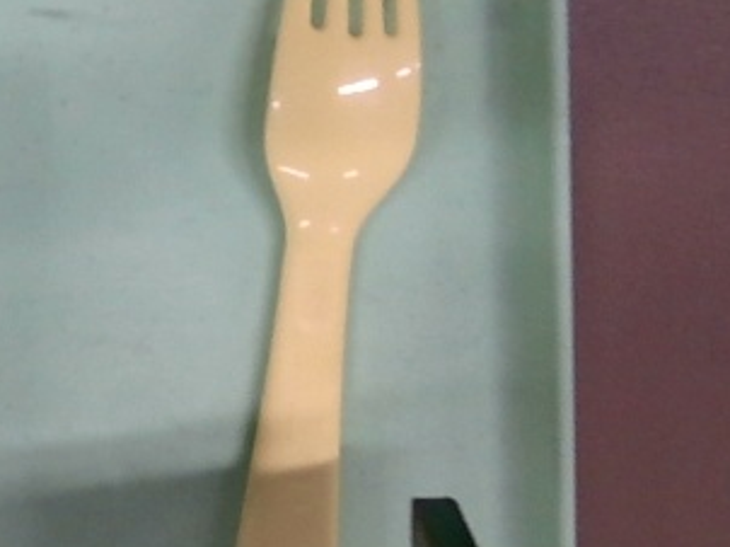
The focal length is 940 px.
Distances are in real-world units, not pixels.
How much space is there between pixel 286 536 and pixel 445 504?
0.122 ft

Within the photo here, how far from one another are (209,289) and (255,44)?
1.69 inches

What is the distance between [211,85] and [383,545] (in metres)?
0.09

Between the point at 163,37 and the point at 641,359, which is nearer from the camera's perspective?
the point at 163,37

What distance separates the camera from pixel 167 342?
0.16 meters

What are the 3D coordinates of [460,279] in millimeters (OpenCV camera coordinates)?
(17, 1, 175)

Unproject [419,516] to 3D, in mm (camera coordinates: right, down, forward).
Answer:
(8, 37, 151)

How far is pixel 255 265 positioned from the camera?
0.537 feet

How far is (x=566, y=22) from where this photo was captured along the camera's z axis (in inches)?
6.64

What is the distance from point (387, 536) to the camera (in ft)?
0.61

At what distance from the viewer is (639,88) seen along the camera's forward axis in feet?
0.58

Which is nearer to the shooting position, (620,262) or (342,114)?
(342,114)

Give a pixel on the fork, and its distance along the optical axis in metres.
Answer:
(332, 286), 0.164 metres

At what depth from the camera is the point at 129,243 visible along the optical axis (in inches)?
6.17

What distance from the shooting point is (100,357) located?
16.1 cm

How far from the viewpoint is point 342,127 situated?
0.16m

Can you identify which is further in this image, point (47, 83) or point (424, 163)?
point (424, 163)

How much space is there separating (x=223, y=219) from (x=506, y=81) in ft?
0.18
